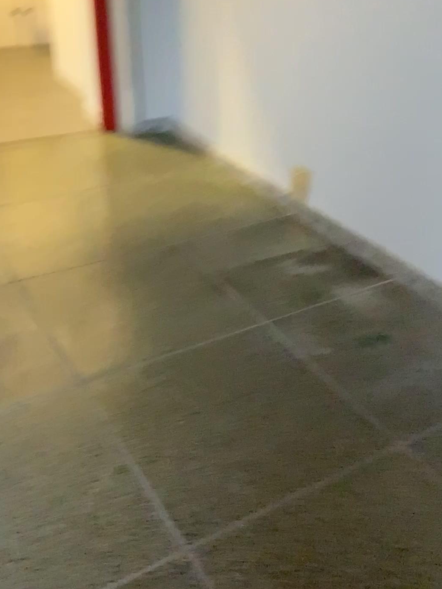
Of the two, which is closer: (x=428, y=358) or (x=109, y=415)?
(x=109, y=415)

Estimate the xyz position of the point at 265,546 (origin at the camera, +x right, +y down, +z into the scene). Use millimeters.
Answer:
(106, 593, 1593)

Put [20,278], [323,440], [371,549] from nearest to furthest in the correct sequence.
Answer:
[371,549], [323,440], [20,278]

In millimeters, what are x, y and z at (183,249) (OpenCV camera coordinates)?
(-160, -189, 2856)

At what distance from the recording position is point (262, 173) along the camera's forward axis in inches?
131

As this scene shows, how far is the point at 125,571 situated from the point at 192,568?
0.49 feet

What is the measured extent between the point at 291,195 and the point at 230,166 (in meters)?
0.53

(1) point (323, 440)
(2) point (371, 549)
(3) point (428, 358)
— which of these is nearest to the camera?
(2) point (371, 549)

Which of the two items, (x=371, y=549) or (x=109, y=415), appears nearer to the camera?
(x=371, y=549)

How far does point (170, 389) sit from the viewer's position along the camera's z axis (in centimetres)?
208

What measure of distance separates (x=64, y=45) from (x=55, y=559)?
362 cm

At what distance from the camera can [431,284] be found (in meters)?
2.51

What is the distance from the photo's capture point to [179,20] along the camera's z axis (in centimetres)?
367

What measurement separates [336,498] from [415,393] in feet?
1.71

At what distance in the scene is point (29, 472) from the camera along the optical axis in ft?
5.84

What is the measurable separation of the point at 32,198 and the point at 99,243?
591 millimetres

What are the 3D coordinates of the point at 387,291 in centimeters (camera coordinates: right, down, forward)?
(64, -1, 260)

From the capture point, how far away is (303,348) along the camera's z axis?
2.27 meters

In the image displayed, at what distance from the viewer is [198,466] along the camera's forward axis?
71.2 inches

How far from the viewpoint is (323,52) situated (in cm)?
272

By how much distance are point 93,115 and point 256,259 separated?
1933 mm

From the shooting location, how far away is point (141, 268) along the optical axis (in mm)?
2714
